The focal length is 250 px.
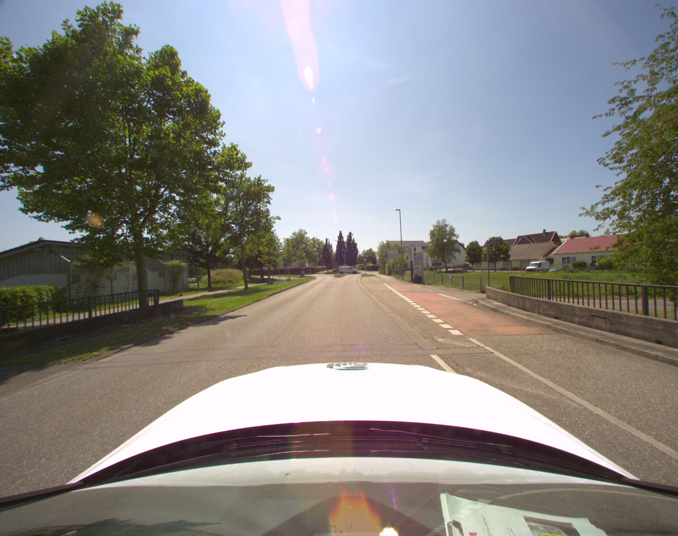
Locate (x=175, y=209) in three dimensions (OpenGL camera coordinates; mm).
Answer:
(-10242, 3429, -15422)

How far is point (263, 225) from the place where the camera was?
2594 cm

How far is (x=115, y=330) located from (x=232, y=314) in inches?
137

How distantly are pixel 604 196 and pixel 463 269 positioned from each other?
5936cm

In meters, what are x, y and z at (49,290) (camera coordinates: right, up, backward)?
(-16.30, -1.34, -14.07)

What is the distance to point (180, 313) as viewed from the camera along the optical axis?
31.9 feet

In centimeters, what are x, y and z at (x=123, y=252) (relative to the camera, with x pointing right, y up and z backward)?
(-1002, 64, -1156)

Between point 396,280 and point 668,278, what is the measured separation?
22.9 m

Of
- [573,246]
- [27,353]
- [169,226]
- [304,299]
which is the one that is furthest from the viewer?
[573,246]

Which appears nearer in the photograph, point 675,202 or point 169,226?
point 675,202

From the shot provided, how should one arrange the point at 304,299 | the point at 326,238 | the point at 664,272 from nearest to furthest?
1. the point at 664,272
2. the point at 304,299
3. the point at 326,238

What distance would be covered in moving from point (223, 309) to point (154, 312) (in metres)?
2.36

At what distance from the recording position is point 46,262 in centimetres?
1551

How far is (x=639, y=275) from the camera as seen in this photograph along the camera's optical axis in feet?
23.5

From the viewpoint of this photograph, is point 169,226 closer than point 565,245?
Yes

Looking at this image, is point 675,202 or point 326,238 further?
point 326,238

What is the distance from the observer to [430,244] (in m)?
69.0

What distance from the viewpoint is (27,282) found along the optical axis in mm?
15591

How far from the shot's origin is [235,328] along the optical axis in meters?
6.91

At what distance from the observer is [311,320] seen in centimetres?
752

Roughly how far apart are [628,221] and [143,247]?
18227mm

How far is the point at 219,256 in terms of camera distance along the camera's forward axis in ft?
104

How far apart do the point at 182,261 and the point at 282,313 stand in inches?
1004
